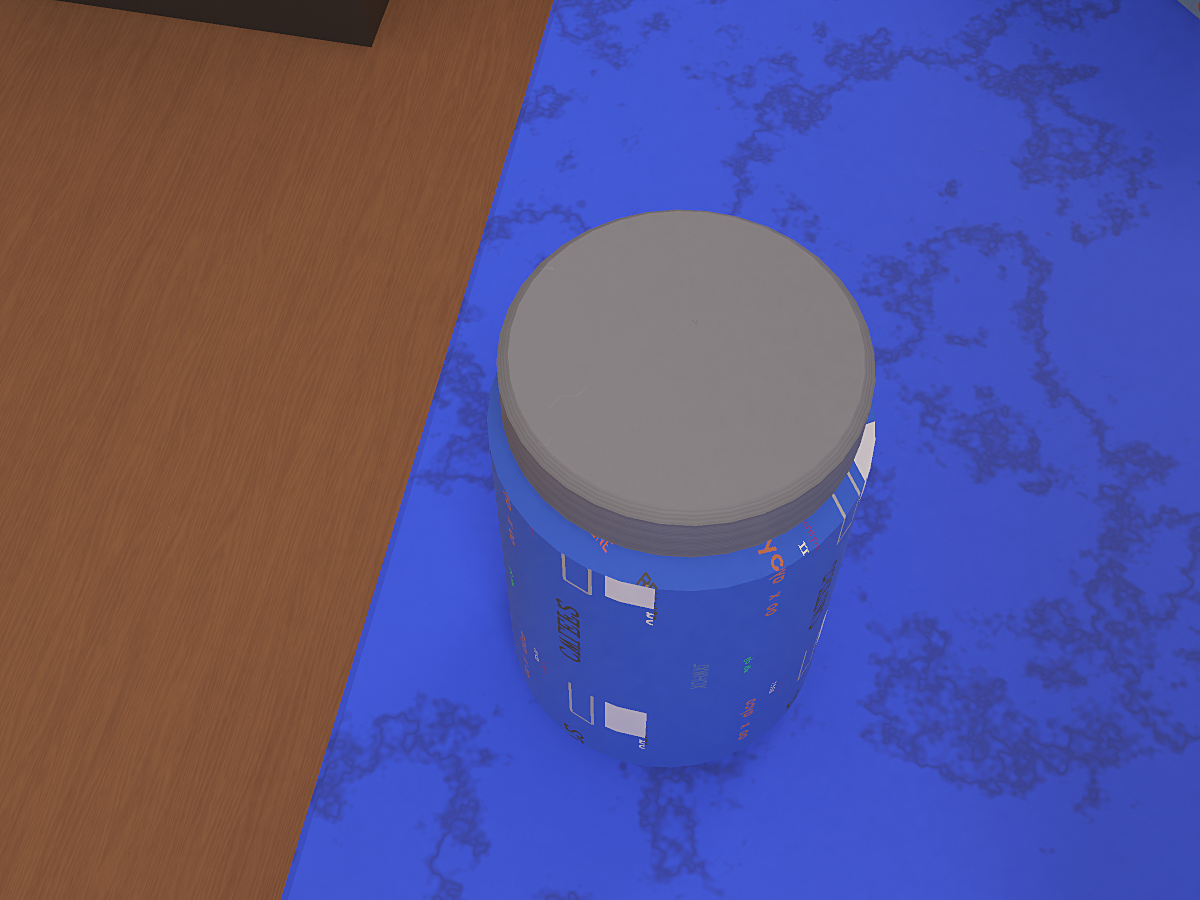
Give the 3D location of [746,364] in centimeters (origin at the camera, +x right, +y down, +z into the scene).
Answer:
(2.4, -1.4, 25.2)

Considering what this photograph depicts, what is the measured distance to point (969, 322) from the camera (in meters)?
0.395

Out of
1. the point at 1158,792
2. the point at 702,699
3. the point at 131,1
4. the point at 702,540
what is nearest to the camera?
the point at 702,540

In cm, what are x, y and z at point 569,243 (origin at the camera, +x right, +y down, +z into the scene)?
(-0.5, -3.6, 26.5)

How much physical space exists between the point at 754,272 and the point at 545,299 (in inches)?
1.41

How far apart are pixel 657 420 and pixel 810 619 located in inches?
2.59

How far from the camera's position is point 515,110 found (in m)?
1.690

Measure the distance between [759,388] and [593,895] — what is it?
12.9cm

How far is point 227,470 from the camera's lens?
1.462m

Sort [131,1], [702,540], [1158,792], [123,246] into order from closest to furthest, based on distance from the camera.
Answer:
[702,540], [1158,792], [123,246], [131,1]

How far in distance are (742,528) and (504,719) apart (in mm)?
118

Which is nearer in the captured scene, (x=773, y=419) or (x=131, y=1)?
(x=773, y=419)

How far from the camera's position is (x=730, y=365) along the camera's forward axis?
0.252 m

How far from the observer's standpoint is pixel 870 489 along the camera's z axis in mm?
371

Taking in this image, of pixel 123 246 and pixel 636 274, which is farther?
pixel 123 246

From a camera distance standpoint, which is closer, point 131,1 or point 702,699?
point 702,699

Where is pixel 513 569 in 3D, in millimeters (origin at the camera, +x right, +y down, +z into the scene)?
(-16, 23, 290)

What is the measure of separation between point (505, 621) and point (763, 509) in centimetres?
12.7

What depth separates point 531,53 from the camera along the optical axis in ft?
5.685

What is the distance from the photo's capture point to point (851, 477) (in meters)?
0.261

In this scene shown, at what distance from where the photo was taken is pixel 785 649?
293 millimetres

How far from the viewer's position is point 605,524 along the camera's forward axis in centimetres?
24.5

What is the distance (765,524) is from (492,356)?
16.0 cm
